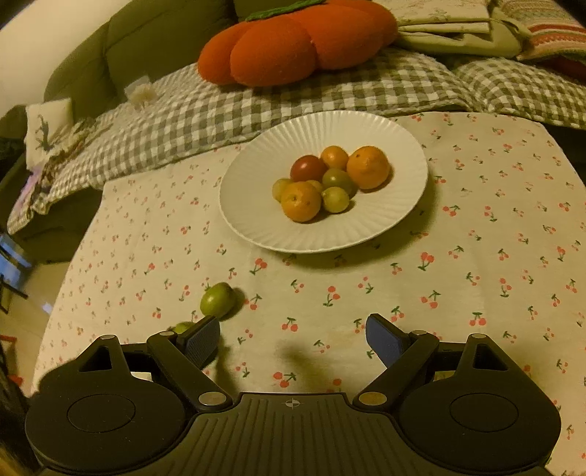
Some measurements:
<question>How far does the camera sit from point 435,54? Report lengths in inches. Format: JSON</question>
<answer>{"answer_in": 15.0}</answer>
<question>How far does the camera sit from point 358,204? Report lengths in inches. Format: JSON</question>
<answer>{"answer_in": 9.8}</answer>
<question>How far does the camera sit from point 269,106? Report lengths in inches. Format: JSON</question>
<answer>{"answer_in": 14.2}</answer>
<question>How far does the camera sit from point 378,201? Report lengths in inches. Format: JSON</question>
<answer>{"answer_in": 9.2}</answer>
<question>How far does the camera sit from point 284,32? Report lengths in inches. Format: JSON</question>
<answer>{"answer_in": 11.3}</answer>
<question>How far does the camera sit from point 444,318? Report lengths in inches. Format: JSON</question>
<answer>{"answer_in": 7.1}</answer>
